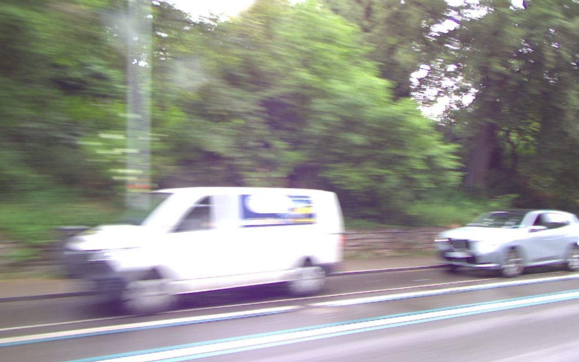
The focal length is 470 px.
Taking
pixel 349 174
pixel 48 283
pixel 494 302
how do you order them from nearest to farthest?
pixel 494 302 → pixel 48 283 → pixel 349 174

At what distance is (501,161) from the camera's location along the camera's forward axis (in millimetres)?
31555

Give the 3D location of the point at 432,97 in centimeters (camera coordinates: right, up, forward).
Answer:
(577, 324, 1953)

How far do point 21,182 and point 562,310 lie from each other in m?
11.9

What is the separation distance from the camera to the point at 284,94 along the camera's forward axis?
14733mm

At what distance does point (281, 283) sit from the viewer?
9.71 m

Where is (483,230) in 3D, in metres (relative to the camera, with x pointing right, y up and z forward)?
(4.79, -1.18, 11.88)

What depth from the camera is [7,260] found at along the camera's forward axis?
31.4 ft

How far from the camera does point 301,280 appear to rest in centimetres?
873

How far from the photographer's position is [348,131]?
1394 cm

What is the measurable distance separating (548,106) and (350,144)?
36.4 feet

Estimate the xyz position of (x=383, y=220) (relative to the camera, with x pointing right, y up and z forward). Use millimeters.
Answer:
(3077, -1269, 15697)

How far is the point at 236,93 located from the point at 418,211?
746 cm

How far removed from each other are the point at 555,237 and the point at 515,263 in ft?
6.41

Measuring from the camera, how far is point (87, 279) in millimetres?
6868

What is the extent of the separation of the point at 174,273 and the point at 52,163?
7559mm

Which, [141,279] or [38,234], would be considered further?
[38,234]

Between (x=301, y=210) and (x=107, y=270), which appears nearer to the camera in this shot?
(x=107, y=270)

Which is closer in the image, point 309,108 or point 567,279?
point 567,279

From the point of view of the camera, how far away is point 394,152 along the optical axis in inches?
559

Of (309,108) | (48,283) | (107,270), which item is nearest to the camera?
(107,270)

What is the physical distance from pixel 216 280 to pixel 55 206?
4977 mm

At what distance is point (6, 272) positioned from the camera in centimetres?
944
